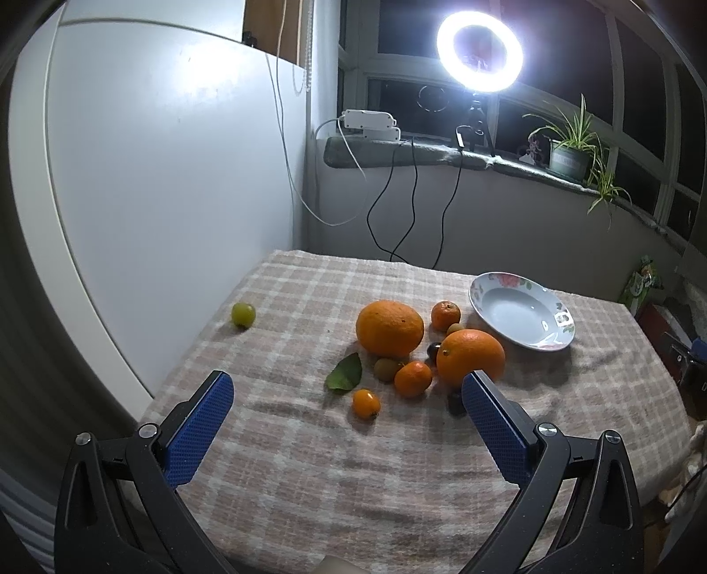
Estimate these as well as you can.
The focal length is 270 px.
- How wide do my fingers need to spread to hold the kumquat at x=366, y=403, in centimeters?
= 2.7
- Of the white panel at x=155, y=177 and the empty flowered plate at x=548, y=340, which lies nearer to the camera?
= white panel
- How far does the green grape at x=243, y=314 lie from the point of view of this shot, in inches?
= 12.8
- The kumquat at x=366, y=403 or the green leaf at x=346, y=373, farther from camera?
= green leaf
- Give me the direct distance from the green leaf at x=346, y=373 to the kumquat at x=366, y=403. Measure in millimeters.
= 52
